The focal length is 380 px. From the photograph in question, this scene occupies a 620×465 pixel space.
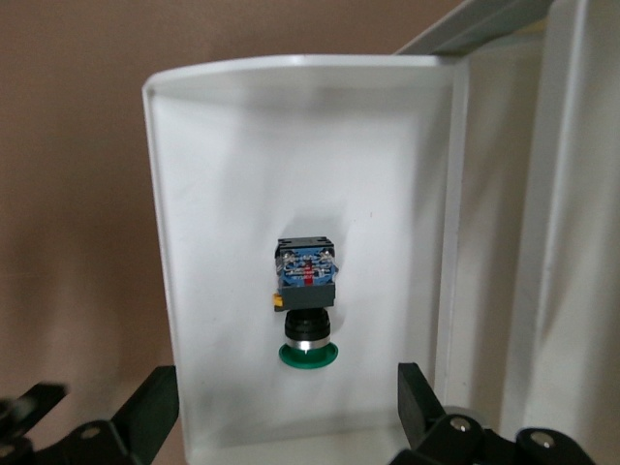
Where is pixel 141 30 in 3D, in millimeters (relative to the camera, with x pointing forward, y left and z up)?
(277, 127, 152)

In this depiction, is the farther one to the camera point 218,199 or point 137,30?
point 137,30

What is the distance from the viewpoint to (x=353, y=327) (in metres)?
0.277

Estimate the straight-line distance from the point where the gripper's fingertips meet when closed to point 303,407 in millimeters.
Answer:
140

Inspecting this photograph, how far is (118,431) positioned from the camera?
110 millimetres

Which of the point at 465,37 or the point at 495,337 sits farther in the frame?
the point at 495,337

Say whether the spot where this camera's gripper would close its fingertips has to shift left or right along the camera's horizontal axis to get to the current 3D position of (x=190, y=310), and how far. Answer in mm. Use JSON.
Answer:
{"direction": "left", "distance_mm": 69}

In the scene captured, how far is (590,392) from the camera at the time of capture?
132mm

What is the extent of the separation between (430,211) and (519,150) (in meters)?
0.087

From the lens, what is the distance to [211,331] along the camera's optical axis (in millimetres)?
253

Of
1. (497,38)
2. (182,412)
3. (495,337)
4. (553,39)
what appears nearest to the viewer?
(553,39)

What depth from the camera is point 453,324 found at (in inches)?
8.97

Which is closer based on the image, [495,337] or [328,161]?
[495,337]

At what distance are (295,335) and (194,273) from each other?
0.250ft

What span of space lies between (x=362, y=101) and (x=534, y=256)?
0.469 feet

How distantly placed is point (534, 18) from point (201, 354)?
0.253m

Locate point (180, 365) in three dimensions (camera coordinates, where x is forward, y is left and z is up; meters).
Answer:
(0.249, 0.088, -0.088)

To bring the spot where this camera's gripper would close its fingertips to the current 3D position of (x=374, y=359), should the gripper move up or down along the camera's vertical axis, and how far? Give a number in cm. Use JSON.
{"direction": "down", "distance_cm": 3.6}

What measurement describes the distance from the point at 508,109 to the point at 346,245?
127 mm

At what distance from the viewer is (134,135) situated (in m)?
0.293

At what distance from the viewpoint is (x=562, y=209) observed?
0.116 m

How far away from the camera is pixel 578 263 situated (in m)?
0.120

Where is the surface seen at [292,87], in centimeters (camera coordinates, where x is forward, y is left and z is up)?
(21.4, 1.2, 8.4)

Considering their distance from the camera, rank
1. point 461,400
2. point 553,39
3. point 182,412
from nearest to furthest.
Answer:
point 553,39 → point 461,400 → point 182,412

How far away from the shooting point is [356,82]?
0.208 meters

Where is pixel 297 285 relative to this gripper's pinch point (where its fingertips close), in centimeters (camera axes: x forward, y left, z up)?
(6.4, -0.2, 2.9)

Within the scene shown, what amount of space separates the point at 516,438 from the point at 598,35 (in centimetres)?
11.2
